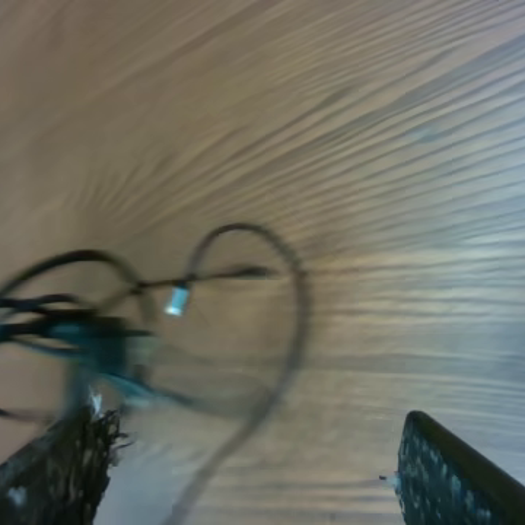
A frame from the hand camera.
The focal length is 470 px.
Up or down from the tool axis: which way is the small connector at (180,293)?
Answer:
Go down.
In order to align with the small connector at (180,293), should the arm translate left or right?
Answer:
Left!
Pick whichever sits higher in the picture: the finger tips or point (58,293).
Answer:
In the picture, point (58,293) appears higher than the finger tips.
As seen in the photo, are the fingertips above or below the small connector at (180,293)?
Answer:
In the photo, the fingertips are below the small connector at (180,293).
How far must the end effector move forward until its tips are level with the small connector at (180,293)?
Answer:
The small connector at (180,293) is 32.5cm ahead.
